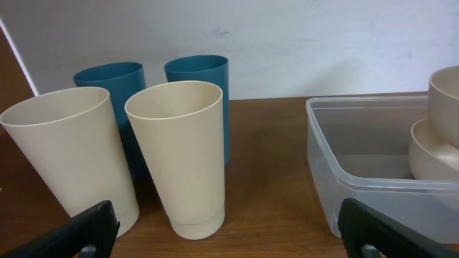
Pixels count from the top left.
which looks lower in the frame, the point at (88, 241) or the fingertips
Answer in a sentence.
The point at (88, 241) is lower in the frame.
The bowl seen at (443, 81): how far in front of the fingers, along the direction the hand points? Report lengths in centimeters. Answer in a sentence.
Looking down the gripper's axis, the fingertips are behind the bowl seen at (443, 81) by 18.7 cm.
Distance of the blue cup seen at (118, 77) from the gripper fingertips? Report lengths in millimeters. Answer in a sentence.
From the fingertips, the distance to the blue cup seen at (118, 77) comes to 250 mm.
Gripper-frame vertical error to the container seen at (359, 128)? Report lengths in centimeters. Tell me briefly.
Move 8.8 cm down.
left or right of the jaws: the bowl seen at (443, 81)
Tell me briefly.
The bowl seen at (443, 81) lies to the gripper's right.
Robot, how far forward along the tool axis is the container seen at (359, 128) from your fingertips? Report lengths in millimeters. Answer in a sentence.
The approach depth from the fingertips to the container seen at (359, 128) is about 260 mm.
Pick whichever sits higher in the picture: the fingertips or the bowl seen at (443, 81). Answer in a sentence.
The bowl seen at (443, 81) is higher in the picture.
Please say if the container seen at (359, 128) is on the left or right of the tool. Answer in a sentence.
Relative to the gripper, the container seen at (359, 128) is on the right.
